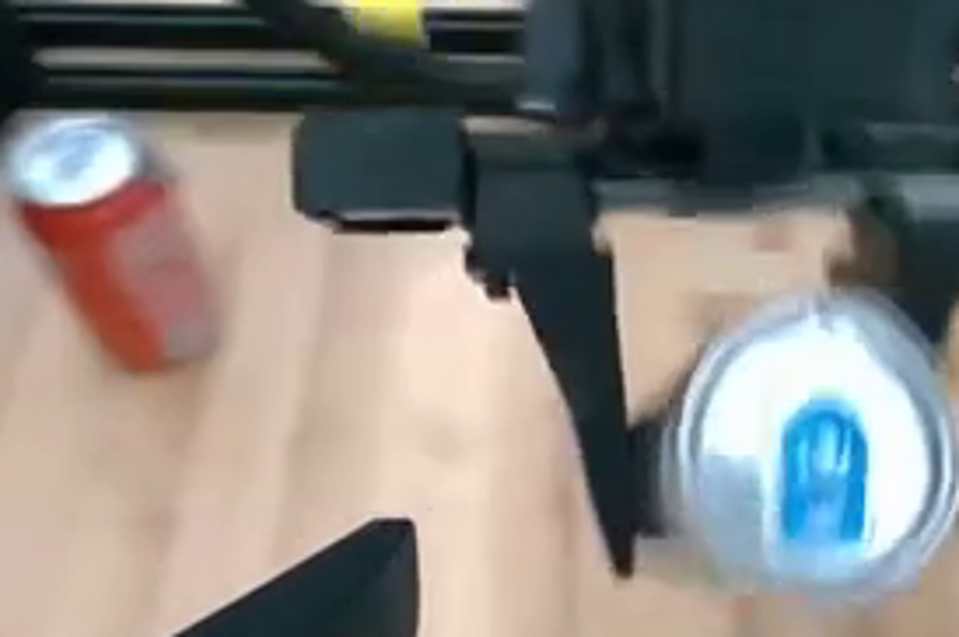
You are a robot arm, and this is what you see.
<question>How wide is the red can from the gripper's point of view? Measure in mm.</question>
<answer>56 millimeters.</answer>
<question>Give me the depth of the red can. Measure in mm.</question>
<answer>476 millimeters.</answer>
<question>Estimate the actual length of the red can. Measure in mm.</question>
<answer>126 millimeters.</answer>
